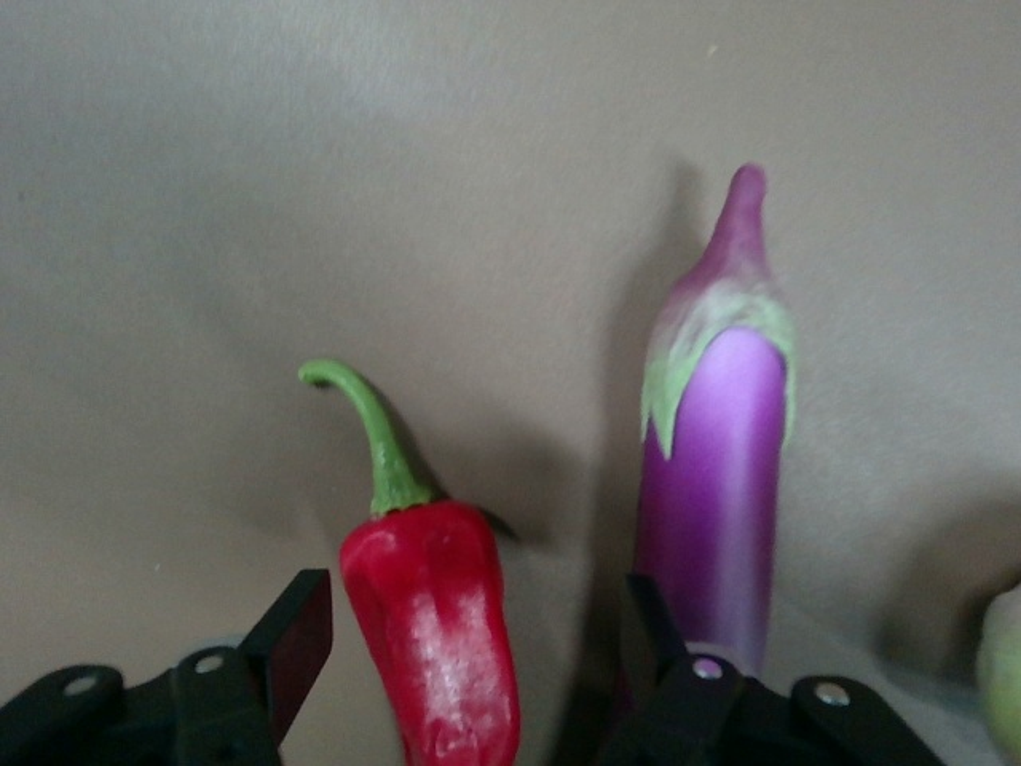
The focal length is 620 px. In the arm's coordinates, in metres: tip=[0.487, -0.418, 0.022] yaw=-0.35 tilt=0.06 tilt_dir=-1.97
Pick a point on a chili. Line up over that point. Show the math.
Chili: at (431, 637)
Spot straight below the gripper: (476, 623)
Offset right in the picture ~ -0.011 m
Offset up in the picture ~ 0.000 m
Picture right, in the arm's axes = (cos(yaw), sin(yaw)) = (cos(-0.35), sin(-0.35)) = (0.939, -0.343)
Picture up, in the arm's axes = (-sin(yaw), cos(yaw)) = (0.343, 0.939)
Move = offset right * picture right + offset up * picture up = -0.011 * (0.939, -0.343) + 0.000 * (0.343, 0.939) = (-0.010, 0.004) m
New position = tip + move = (0.487, -0.418) + (-0.010, 0.004) = (0.477, -0.414) m
Length of the move = sqrt((-0.010)**2 + 0.004**2) = 0.011 m
Lined up already (within 0.02 m)? 0.011 < 0.02, so yes
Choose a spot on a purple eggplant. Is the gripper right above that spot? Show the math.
Purple eggplant: at (718, 479)
Spot straight below the gripper: (476, 623)
Offset right in the picture ~ 0.058 m
Offset up in the picture ~ 0.042 m
Picture right, in the arm's axes = (cos(yaw), sin(yaw)) = (cos(-0.35), sin(-0.35)) = (0.939, -0.343)
Picture up, in the arm's axes = (-sin(yaw), cos(yaw)) = (0.343, 0.939)
Move = offset right * picture right + offset up * picture up = 0.058 * (0.939, -0.343) + 0.042 * (0.343, 0.939) = (0.069, 0.020) m
New position = tip + move = (0.487, -0.418) + (0.069, 0.020) = (0.556, -0.398) m
Length of the move = sqrt(0.069**2 + 0.020**2) = 0.072 m
Lined up (within 0.02 m)? 0.072 >= 0.02, so no
